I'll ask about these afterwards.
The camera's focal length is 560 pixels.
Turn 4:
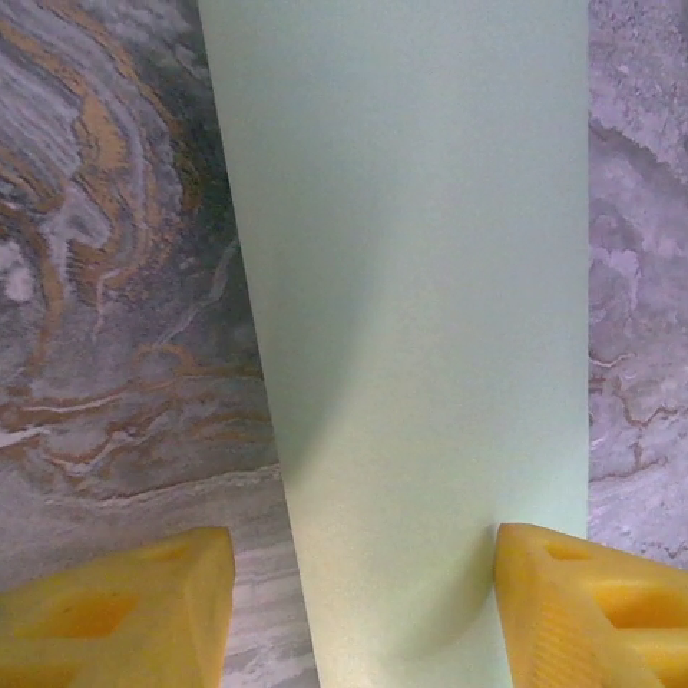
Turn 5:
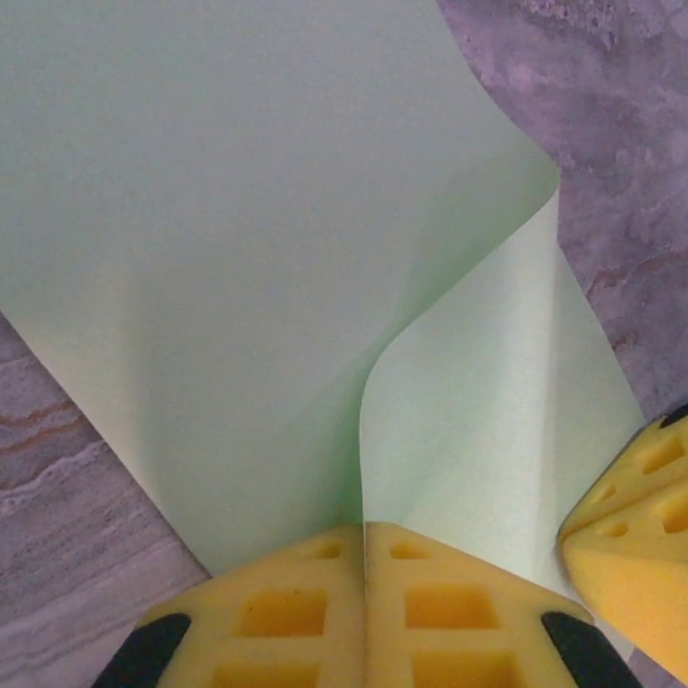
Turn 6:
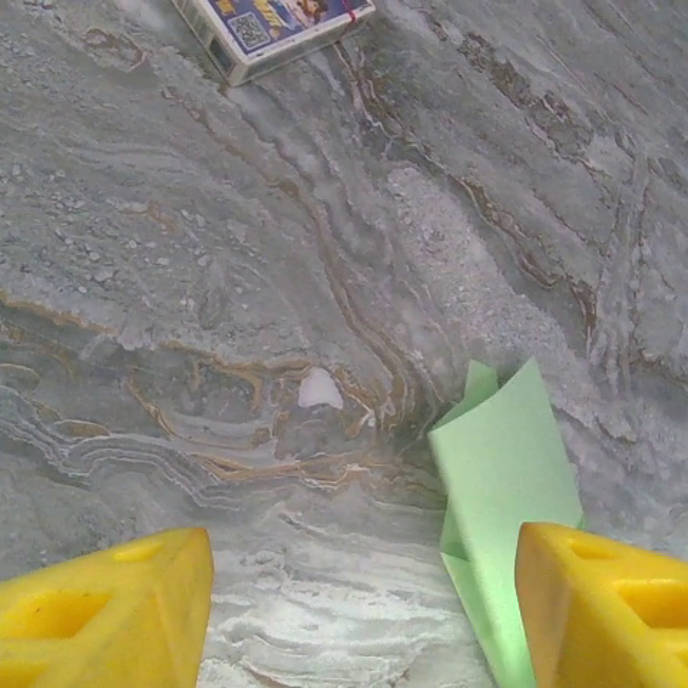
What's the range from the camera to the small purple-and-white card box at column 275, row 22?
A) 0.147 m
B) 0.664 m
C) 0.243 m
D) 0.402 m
C
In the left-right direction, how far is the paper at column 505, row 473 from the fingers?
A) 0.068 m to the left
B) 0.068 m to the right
B
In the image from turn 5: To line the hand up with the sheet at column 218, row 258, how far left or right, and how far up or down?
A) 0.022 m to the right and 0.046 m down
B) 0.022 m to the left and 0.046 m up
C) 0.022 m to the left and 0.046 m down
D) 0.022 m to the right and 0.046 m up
B
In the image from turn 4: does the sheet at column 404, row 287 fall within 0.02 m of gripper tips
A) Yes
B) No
B
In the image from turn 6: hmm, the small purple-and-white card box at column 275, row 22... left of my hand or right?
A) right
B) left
B
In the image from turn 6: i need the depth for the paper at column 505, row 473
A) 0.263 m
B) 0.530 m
A
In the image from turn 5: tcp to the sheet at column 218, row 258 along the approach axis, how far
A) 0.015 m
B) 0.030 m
A
